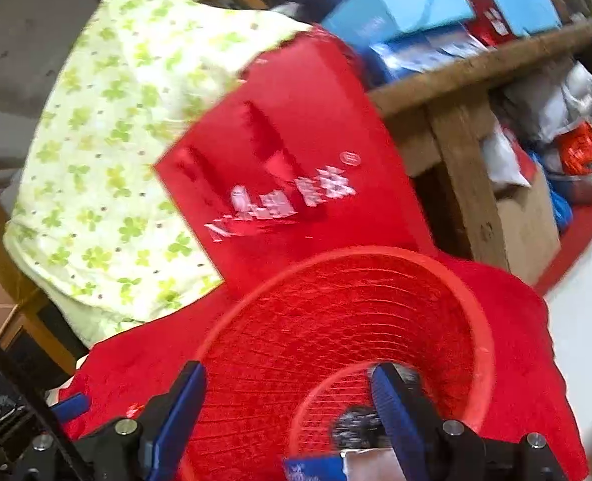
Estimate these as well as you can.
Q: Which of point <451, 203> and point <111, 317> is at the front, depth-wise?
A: Point <451, 203>, I think.
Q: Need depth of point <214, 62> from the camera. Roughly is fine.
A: 619 mm from the camera.
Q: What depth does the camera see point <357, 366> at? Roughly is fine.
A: Approximately 314 mm.
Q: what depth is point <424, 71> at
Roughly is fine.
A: I'd say 403 mm.
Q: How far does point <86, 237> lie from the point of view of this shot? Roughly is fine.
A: That's 1018 mm.
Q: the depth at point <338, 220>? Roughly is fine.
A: 357 mm, roughly.
